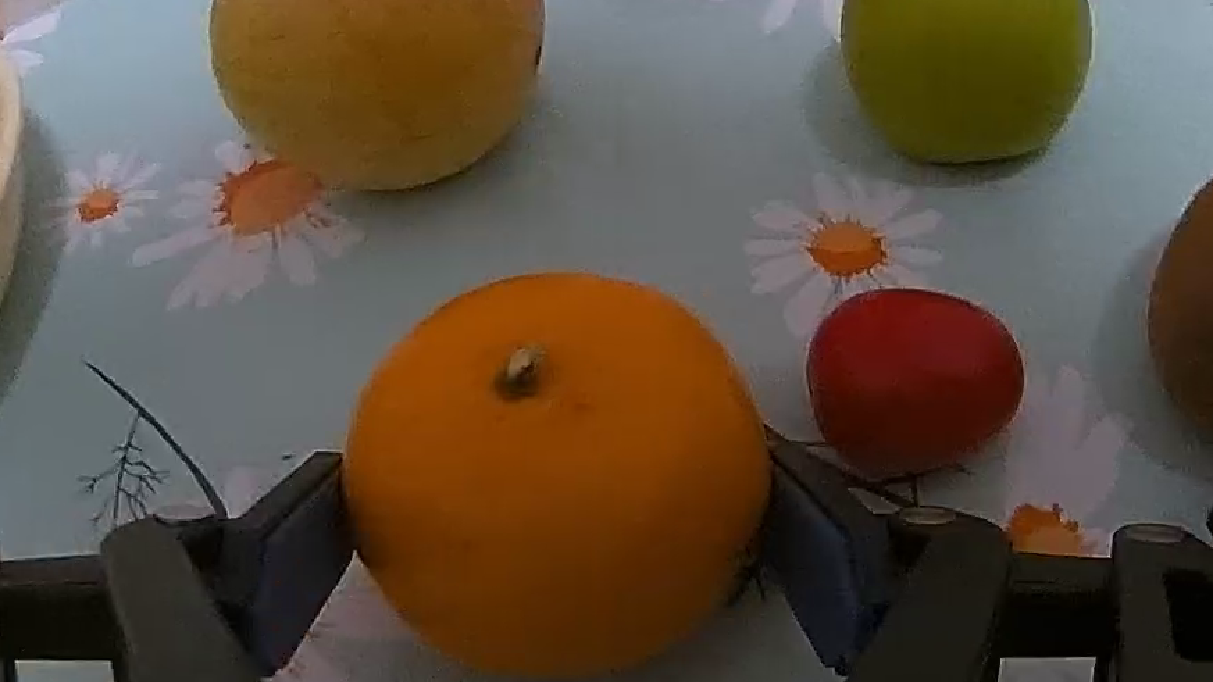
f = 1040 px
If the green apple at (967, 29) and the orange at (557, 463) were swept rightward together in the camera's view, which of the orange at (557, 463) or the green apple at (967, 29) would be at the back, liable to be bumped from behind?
the orange

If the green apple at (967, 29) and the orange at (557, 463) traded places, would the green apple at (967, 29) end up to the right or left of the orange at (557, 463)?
left

